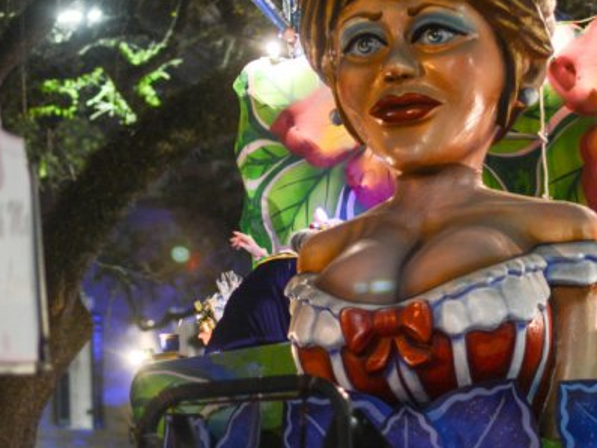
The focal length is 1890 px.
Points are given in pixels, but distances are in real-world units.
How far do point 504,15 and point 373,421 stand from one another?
183 centimetres

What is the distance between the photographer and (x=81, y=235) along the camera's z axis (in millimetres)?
18344

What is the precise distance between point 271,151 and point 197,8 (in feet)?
35.8

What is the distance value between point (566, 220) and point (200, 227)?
881 inches

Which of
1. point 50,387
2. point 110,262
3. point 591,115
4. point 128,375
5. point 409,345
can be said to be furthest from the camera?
point 128,375

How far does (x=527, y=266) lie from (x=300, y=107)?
312 cm

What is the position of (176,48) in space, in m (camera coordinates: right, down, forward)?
(-1.46, -2.10, 22.64)

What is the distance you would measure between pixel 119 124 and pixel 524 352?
17.5 metres

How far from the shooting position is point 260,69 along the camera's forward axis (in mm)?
10334

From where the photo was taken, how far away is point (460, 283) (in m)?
7.25

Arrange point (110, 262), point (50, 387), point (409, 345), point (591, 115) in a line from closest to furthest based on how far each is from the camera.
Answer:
point (409, 345), point (591, 115), point (50, 387), point (110, 262)

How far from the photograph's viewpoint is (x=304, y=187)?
10129mm

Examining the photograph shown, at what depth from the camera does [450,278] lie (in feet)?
24.0

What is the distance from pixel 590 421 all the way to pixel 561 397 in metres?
0.13

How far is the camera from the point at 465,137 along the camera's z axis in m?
7.84

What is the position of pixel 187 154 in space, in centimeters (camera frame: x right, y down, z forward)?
(-109, -68, 1848)

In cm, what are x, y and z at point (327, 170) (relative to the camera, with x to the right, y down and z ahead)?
(15, -28, 1007)

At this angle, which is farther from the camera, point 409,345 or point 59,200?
point 59,200

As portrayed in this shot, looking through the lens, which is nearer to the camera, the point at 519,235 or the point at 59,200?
the point at 519,235

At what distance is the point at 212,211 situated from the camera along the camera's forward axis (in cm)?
2950

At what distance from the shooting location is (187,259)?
97.6ft

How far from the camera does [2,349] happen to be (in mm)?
4412

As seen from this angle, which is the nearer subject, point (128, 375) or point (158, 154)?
point (158, 154)
